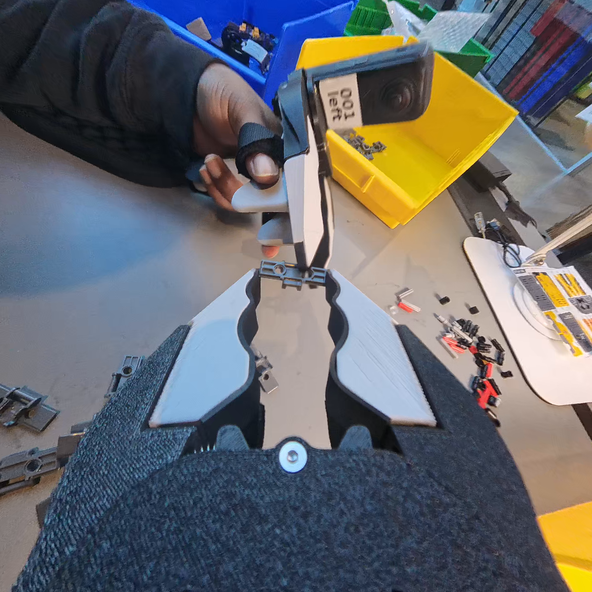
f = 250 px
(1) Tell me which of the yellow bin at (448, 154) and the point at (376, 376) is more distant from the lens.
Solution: My answer is the yellow bin at (448, 154).
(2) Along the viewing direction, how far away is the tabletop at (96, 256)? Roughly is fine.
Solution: It's roughly 20 cm from the lens.
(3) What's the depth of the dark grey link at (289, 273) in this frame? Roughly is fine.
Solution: 14 cm from the camera.
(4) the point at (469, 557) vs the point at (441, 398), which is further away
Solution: The point at (441, 398) lies farther out.
